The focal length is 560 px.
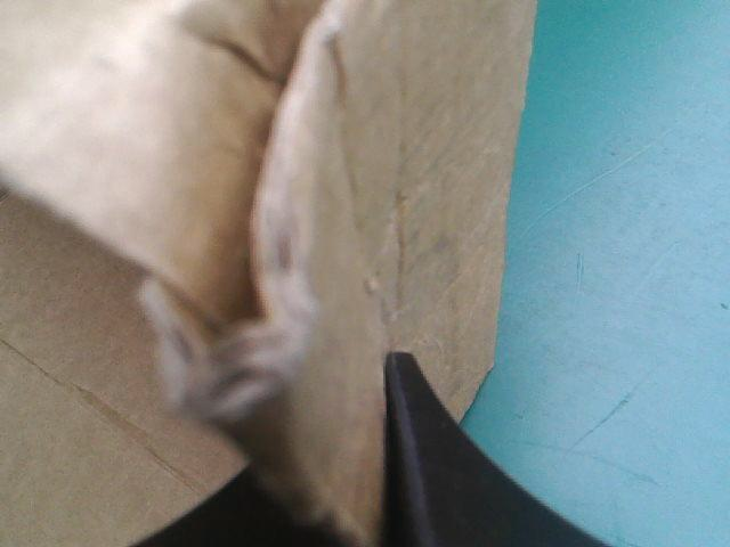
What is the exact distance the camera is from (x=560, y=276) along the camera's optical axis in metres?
0.225

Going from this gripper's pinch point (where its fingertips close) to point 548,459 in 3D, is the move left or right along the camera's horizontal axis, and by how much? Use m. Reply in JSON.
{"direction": "right", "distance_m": 0.063}

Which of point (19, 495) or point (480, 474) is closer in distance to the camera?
point (480, 474)

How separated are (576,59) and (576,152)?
2.00 inches

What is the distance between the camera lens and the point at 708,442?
0.188 metres

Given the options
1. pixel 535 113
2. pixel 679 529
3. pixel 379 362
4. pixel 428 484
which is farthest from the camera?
pixel 535 113

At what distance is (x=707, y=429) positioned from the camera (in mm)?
190

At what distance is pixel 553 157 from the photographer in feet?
0.814

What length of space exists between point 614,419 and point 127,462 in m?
0.186

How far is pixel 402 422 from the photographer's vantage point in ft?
0.296

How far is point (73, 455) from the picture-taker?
23.3cm

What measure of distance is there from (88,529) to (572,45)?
29.7cm

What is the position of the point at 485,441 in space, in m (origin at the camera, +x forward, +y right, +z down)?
(0.207, 0.044, 0.071)

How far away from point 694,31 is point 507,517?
264 millimetres

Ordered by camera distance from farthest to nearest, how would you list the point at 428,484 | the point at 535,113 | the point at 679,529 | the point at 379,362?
the point at 535,113
the point at 679,529
the point at 379,362
the point at 428,484

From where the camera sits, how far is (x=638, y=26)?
0.264 meters

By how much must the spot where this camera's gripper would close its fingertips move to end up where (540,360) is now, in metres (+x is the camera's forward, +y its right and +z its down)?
(0.091, 0.065, 0.011)

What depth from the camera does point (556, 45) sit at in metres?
0.273

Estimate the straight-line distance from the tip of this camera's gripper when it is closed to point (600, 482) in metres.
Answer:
0.115

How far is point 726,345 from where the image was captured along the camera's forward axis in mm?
199

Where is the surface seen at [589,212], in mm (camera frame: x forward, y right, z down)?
(233, 93, -14)

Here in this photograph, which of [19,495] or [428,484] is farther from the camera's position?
[19,495]

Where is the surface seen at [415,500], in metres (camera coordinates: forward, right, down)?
(0.069, 0.006, 0.031)

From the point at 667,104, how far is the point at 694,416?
0.131 metres

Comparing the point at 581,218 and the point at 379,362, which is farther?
the point at 581,218

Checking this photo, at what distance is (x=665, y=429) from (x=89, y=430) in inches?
8.65

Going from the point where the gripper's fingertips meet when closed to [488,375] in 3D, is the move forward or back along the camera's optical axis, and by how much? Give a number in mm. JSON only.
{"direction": "forward", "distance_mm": 94}
